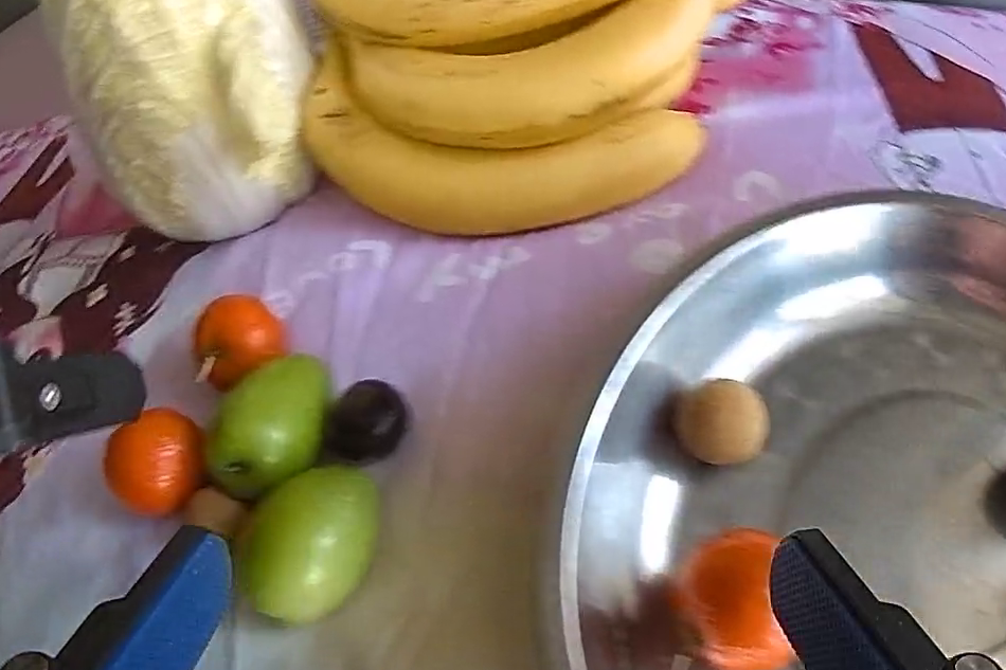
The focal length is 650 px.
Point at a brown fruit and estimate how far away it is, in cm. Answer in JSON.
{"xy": [721, 422], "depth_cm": 17.5}
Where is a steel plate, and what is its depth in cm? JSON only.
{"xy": [909, 341], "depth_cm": 19.3}
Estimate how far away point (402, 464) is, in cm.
21.0
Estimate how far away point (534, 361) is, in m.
0.22
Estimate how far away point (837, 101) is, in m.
0.28
